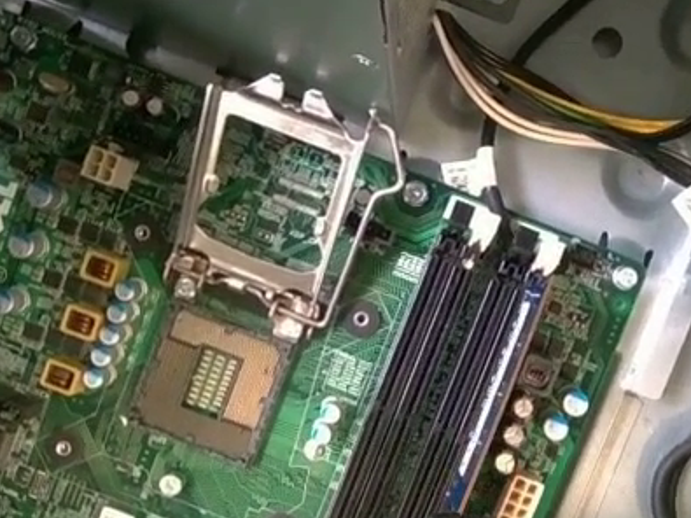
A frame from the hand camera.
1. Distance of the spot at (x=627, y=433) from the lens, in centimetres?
22.8 centimetres
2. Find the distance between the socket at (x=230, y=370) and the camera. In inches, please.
8.9 inches
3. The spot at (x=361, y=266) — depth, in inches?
8.8 inches
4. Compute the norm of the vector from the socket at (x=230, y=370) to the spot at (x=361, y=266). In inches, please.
2.1 inches
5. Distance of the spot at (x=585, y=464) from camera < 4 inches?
no
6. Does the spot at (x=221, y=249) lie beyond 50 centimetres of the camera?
no
